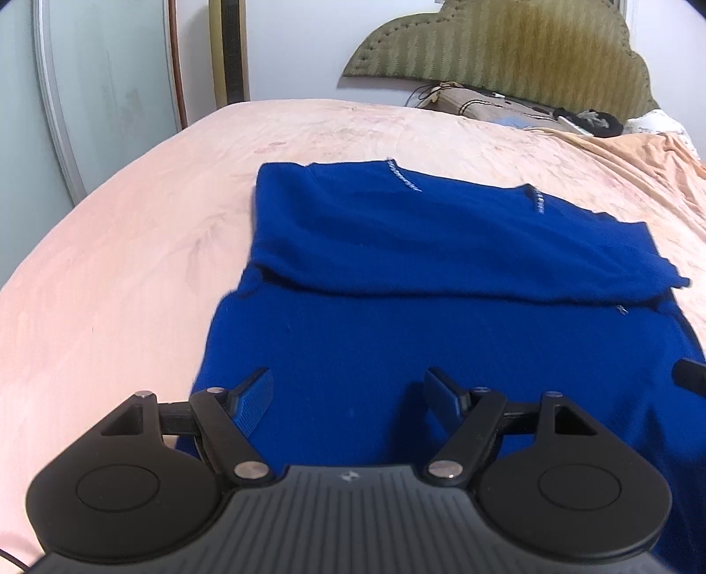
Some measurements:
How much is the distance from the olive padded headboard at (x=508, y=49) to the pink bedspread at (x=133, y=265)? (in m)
1.629
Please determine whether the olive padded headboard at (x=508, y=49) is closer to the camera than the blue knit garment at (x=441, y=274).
No
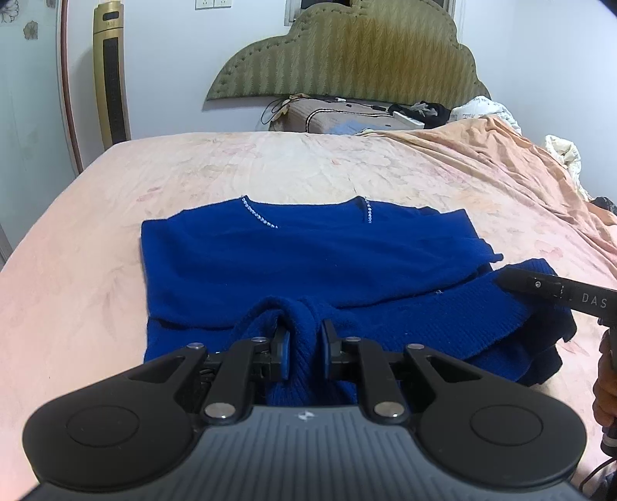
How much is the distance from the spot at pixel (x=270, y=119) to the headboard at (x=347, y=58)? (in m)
0.553
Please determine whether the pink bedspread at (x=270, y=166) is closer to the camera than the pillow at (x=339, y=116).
Yes
